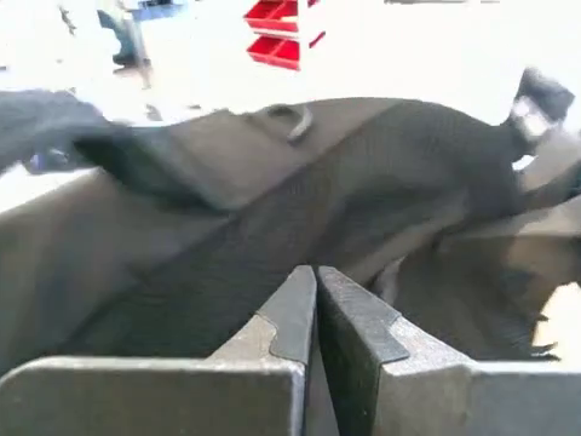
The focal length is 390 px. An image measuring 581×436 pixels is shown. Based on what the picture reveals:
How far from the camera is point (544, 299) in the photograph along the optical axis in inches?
8.45

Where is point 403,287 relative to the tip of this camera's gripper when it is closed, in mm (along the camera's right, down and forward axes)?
(50, 14, 81)

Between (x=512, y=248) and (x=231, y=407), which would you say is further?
(x=512, y=248)

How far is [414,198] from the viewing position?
18.8 centimetres

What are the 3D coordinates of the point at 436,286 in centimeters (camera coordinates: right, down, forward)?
(7.4, 3.5, 20.2)

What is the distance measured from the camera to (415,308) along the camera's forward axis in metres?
0.194

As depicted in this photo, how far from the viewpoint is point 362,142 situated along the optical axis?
17.7cm

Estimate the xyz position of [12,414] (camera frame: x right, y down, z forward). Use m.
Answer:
(-0.025, 0.018, 0.034)

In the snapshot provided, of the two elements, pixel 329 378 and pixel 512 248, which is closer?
pixel 329 378

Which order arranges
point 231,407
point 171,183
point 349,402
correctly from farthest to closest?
point 171,183, point 349,402, point 231,407

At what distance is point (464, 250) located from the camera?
0.666 feet

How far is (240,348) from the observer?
62mm

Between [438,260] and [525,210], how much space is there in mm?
56

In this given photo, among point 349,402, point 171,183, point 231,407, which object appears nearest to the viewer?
point 231,407

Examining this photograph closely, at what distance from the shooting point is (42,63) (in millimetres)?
2386

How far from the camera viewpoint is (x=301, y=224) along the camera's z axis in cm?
17.5

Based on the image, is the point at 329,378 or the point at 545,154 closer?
the point at 329,378

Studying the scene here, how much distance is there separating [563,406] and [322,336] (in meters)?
0.052

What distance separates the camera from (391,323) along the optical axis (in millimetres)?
72

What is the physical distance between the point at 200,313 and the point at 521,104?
8.73 inches

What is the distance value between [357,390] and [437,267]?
0.152 metres

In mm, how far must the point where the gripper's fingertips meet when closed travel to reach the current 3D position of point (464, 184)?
120

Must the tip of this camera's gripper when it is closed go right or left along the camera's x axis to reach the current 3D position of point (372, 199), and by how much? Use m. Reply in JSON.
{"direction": "right", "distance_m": 0.032}

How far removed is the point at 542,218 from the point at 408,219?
0.067 metres

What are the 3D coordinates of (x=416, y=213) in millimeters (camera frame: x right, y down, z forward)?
(61, -2, 192)

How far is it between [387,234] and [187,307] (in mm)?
99

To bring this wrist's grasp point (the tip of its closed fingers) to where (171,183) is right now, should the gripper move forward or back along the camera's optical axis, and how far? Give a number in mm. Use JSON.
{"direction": "forward", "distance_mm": 60}
